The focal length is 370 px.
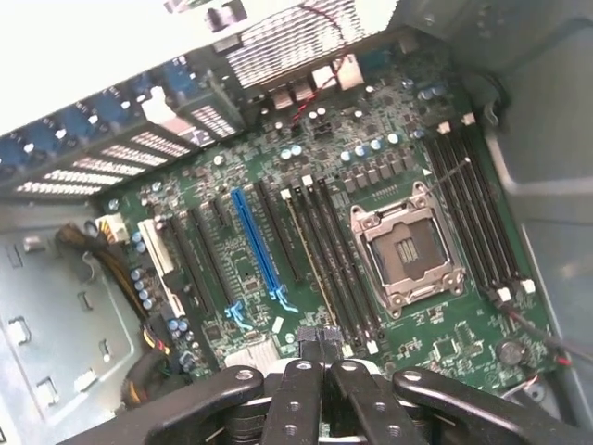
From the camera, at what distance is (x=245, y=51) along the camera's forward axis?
218 millimetres

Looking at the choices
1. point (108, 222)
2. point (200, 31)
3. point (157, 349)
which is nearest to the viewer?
point (200, 31)

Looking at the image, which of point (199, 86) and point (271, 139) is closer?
point (199, 86)

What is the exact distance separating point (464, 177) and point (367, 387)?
0.857 ft

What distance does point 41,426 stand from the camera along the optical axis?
0.20 metres

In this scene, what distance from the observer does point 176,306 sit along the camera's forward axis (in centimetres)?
31.3

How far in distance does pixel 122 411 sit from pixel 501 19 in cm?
36.9

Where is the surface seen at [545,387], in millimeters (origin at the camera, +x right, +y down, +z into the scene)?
(231, 148, 333)

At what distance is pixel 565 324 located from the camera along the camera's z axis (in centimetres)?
29.8

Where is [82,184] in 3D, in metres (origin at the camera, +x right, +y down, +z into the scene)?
(-0.162, -0.033, 0.276)

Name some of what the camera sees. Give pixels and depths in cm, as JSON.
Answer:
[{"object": "bare processor socket", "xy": [409, 251], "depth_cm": 31.4}, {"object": "motherboard", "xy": [388, 168], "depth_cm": 30.6}]

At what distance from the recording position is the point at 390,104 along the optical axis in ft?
1.01

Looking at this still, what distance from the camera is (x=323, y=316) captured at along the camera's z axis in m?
0.32

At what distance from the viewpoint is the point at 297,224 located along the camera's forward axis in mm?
313

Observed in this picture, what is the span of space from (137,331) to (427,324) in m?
0.25

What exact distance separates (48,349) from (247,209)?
168mm

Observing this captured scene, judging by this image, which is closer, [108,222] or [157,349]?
[157,349]

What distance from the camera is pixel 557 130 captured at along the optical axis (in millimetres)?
229
